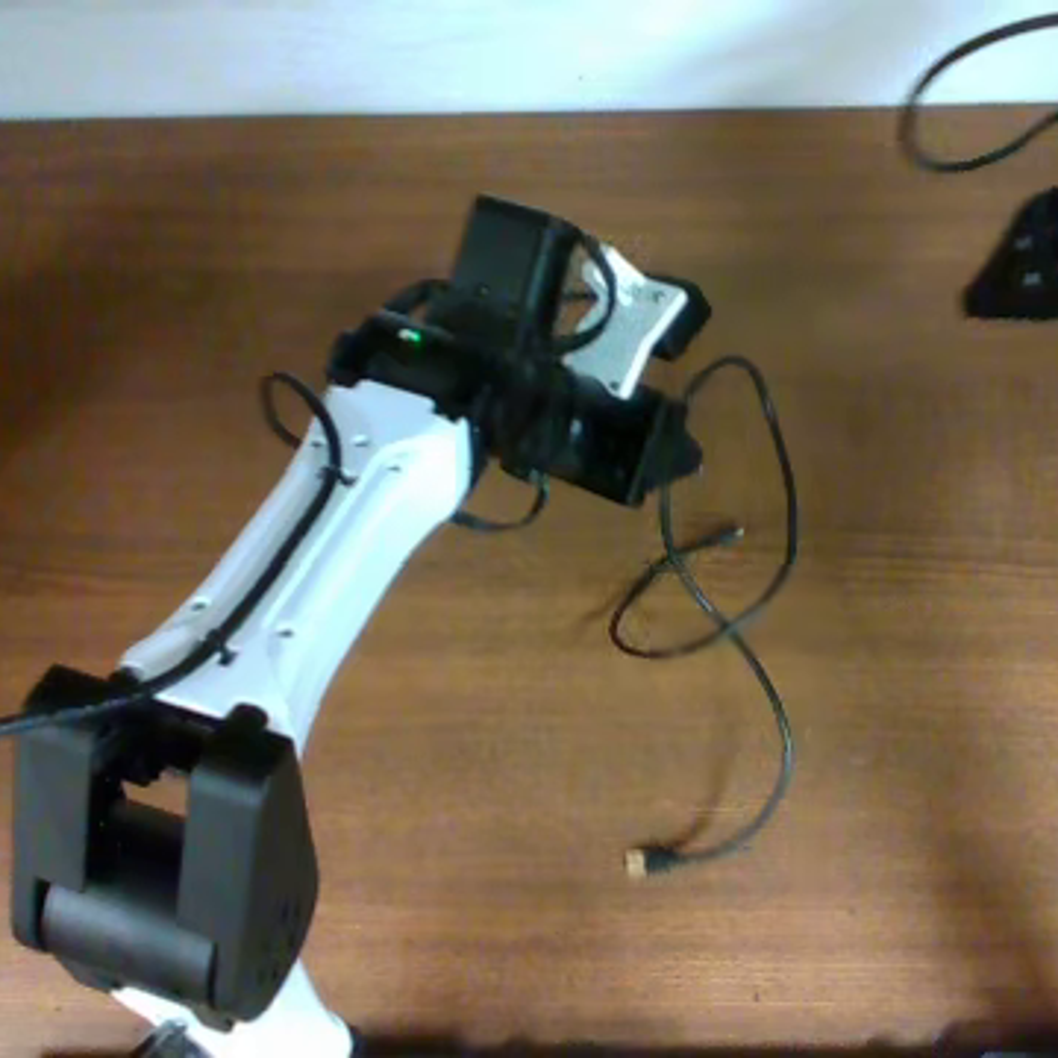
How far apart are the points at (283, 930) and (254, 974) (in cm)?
2.1
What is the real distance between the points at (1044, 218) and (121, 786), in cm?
51.7
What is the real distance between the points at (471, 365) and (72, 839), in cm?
25.1
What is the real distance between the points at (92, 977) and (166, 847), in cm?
6.4
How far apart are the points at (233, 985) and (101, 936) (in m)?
0.05
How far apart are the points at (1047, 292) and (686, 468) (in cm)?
23.4
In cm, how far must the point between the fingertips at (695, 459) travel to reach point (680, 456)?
1.4
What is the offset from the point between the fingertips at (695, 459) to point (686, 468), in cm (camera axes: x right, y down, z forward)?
-0.6, 0.6, -1.2
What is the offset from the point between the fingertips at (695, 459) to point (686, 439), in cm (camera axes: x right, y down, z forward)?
-0.6, -1.1, -2.4
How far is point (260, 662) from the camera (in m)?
0.47
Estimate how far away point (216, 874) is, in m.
0.45
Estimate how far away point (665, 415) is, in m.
0.72
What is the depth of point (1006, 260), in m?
0.73
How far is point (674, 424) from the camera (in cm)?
72.8
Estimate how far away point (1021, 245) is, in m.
0.73
